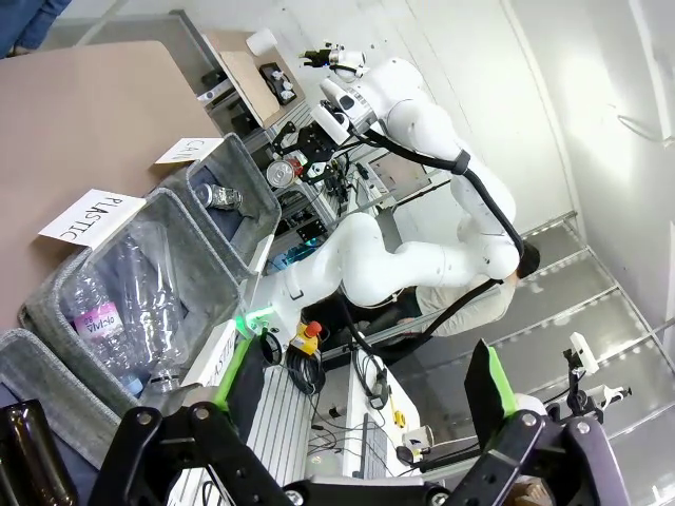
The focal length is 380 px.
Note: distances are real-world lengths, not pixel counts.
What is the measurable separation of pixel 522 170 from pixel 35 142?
2.898m

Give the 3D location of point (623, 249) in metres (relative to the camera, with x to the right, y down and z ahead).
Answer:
(1.933, -0.161, 2.149)

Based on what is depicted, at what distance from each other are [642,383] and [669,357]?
262mm

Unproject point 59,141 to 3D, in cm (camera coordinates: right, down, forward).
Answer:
(-41.7, -19.1, 42.3)

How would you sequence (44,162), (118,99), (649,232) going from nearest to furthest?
(44,162) < (118,99) < (649,232)

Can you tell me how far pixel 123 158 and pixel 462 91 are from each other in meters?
2.337

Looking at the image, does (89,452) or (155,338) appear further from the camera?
(155,338)

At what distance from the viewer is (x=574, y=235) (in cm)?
287.1

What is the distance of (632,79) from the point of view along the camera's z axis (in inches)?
50.72

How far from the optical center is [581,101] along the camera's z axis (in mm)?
1852

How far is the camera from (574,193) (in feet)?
8.456

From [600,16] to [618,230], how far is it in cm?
145.8

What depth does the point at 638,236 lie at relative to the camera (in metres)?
1.903

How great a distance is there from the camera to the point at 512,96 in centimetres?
227.7

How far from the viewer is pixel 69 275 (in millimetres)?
311

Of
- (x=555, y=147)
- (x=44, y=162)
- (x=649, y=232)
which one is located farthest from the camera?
(x=555, y=147)

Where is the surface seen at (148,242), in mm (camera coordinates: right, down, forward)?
(-297, -45, 522)

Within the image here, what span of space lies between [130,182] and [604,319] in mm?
2871

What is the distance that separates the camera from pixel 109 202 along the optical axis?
417mm

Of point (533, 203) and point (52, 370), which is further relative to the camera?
point (533, 203)

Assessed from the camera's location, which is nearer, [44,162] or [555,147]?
[44,162]

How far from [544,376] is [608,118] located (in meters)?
1.713

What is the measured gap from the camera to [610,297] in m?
2.368
